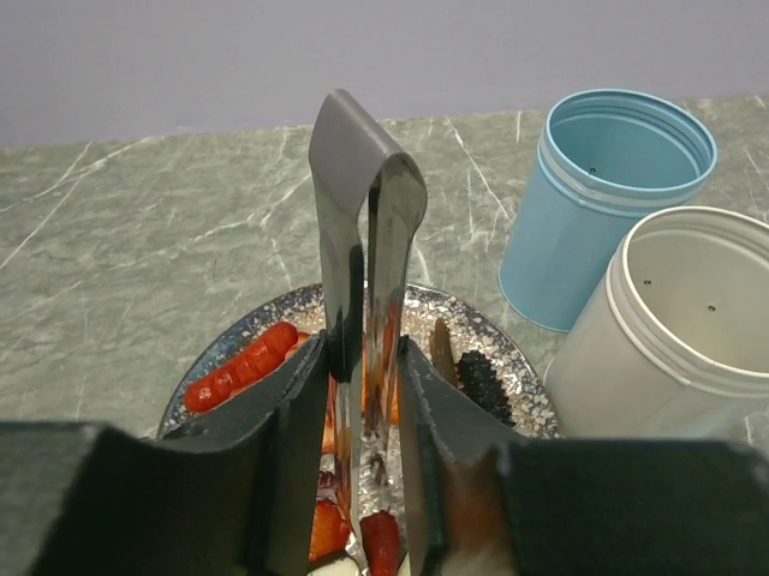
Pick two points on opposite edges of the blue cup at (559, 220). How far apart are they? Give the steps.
Real size: about 18.0 cm
Endpoints: (500, 284), (669, 103)
Apparent size = sqrt((669 - 500)^2 + (284 - 103)^2) = 248 px
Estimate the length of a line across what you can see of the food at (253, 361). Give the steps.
Real size: about 9.2 cm
Endpoints: (188, 409), (296, 331)
Apparent size = sqrt((296 - 188)^2 + (409 - 331)^2) = 133 px
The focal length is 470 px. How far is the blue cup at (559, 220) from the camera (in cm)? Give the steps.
Distance from the camera = focal length * real size / apparent size = 470 * 18.0 / 248 = 34.1 cm
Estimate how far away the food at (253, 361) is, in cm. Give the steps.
Distance from the camera = focal length * real size / apparent size = 470 * 9.2 / 133 = 32.5 cm
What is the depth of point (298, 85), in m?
0.525
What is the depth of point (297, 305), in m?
0.385
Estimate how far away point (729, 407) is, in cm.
23.1
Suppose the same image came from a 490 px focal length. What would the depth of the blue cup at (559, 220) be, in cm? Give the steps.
Distance from the camera = focal length * real size / apparent size = 490 * 18.0 / 248 = 35.6 cm
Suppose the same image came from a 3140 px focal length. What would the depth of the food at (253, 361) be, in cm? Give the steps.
Distance from the camera = focal length * real size / apparent size = 3140 * 9.2 / 133 = 217.2 cm
